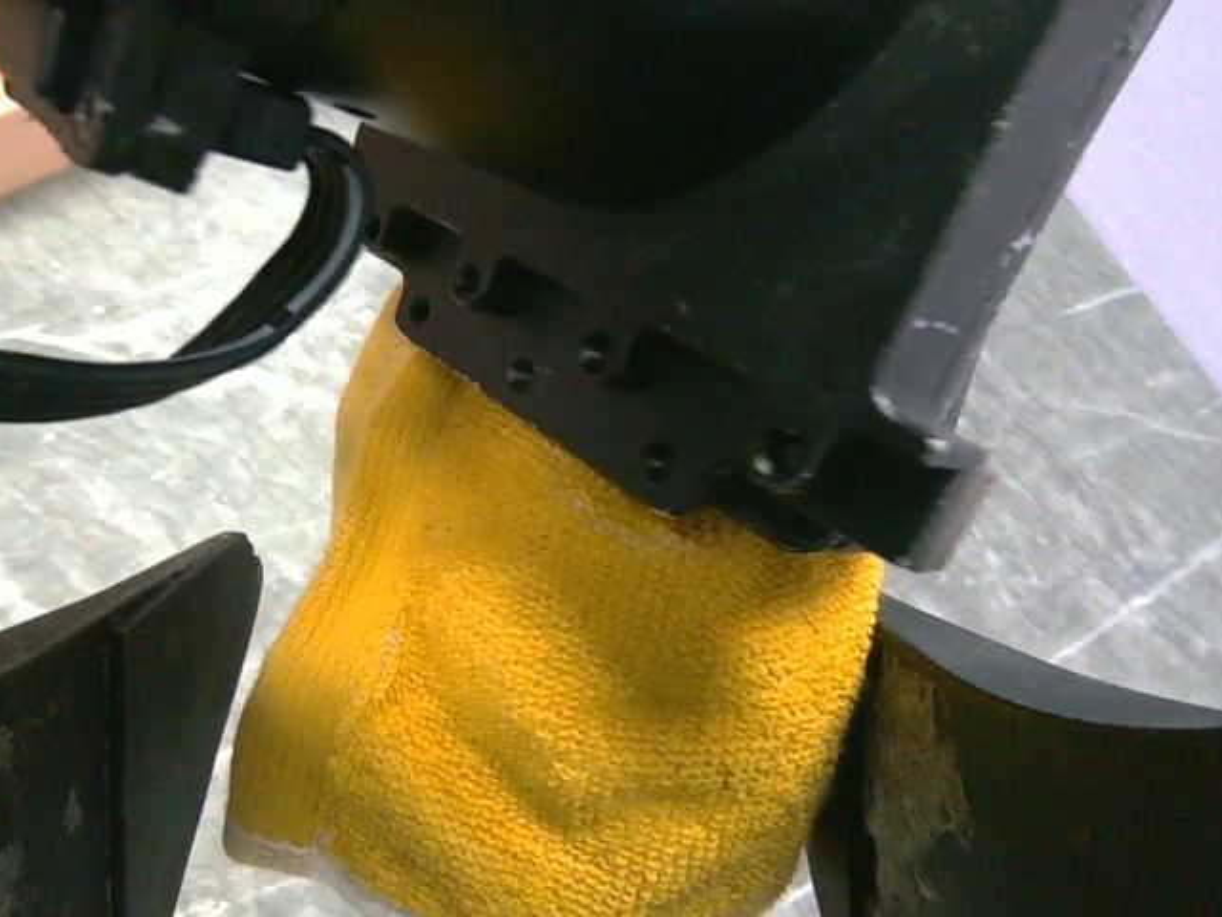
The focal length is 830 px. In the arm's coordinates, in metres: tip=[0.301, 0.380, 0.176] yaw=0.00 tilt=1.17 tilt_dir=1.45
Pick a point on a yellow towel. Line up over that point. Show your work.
Yellow towel: at (554, 698)
Spot straight below the gripper: (500, 558)
Offset right in the picture ≈ -0.006 m, ignoring height (the point only appears right of the landing spot because of the viewpoint)
Offset up in the picture ≈ -0.024 m
Picture right, in the arm's axes = (cos(yaw), sin(yaw)) = (cos(0.00), sin(0.00)) = (1.000, 0.000)
Picture up, in the arm's axes = (-sin(yaw), cos(yaw)) = (0.000, 1.000)
Move = offset right × picture right + offset up × picture up = -0.006 × (1.000, 0.000) + (-0.024) × (0.000, 1.000) = (-0.006, -0.024) m
Goal = tip + move = (0.301, 0.380) + (-0.006, -0.024) = (0.295, 0.356) m
Distance to move = √((-0.006)² + (-0.024)²) = 0.025 m
Lined up before the move (within 0.02 m)? 0.025 ≥ 0.02, so no
